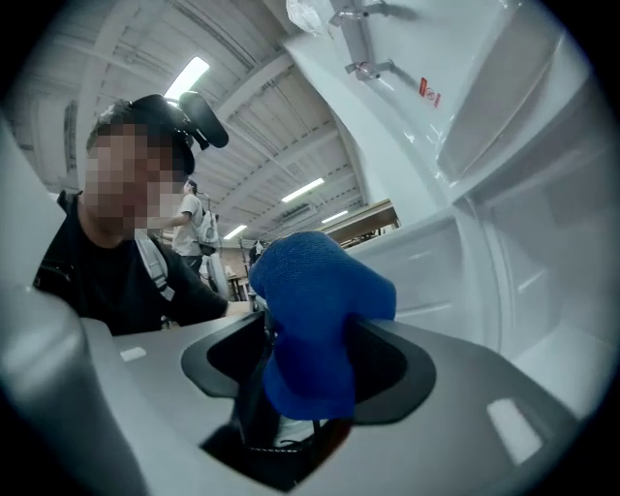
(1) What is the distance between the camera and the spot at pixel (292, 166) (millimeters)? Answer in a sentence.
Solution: The estimated depth of the spot at pixel (292, 166) from the camera is 3017 mm.
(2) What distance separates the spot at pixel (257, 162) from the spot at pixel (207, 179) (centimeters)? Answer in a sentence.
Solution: The 3D distance between the spot at pixel (257, 162) and the spot at pixel (207, 179) comes to 110 cm.
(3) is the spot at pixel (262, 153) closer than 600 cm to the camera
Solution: Yes.
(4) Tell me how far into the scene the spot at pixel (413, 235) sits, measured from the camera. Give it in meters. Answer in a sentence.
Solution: Relative to the camera, the spot at pixel (413, 235) sits at a depth of 0.24 m.
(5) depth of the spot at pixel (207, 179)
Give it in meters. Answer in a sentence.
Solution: Along the camera's viewing axis, the spot at pixel (207, 179) is 2.56 m out.
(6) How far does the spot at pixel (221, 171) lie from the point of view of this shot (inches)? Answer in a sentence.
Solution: The spot at pixel (221, 171) is at a depth of 100 in.
